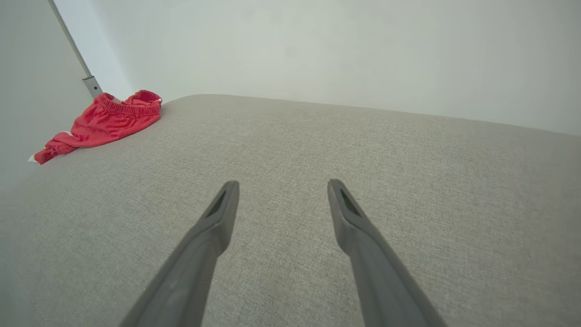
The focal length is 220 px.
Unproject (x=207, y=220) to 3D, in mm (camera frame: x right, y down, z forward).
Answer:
(-32, 15, 85)

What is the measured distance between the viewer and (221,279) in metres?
0.175

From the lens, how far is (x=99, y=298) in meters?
0.184

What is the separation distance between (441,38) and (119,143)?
24.37 inches

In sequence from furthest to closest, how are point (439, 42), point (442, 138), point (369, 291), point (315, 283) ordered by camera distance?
point (439, 42)
point (442, 138)
point (315, 283)
point (369, 291)

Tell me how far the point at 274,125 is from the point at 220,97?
0.787 feet

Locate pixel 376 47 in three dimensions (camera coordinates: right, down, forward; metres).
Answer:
(0.185, -0.286, 0.475)

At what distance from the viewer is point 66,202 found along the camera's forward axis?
279 millimetres

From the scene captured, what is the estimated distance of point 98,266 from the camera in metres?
0.205

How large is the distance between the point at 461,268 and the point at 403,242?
0.040 meters

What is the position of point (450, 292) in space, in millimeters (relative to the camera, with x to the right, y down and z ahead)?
(105, 74, 142)

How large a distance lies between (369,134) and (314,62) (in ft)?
1.134

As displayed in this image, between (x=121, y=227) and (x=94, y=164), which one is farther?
(x=94, y=164)

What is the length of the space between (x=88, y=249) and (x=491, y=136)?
483mm

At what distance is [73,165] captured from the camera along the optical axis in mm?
347

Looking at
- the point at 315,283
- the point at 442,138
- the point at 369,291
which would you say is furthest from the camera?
the point at 442,138

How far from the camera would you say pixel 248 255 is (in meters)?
0.184

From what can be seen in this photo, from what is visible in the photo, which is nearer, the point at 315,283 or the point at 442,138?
the point at 315,283

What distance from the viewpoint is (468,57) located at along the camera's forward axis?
0.413m

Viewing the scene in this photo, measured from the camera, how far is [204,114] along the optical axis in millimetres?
423

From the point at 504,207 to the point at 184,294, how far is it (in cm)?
24.5

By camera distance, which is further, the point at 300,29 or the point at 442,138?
the point at 300,29

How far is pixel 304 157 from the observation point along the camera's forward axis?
268 millimetres
